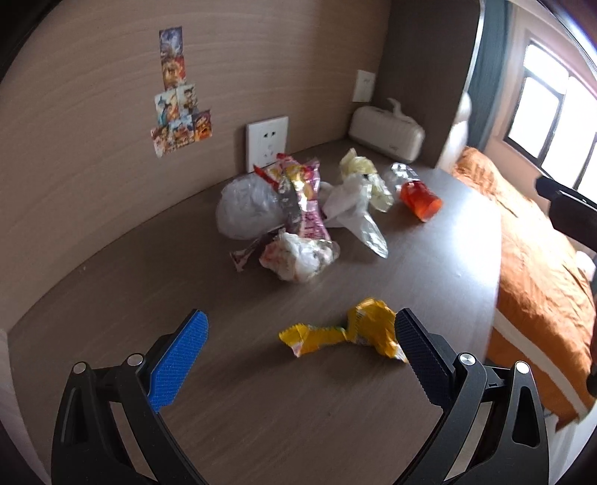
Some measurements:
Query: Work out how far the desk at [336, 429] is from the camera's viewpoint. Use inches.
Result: 5.5
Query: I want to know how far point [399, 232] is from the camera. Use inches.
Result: 11.8
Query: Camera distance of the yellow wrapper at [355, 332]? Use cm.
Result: 18.6
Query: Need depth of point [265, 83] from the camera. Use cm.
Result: 27.4
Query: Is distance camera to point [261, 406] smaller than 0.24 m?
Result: Yes.
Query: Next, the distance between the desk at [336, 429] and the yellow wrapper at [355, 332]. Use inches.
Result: 3.4
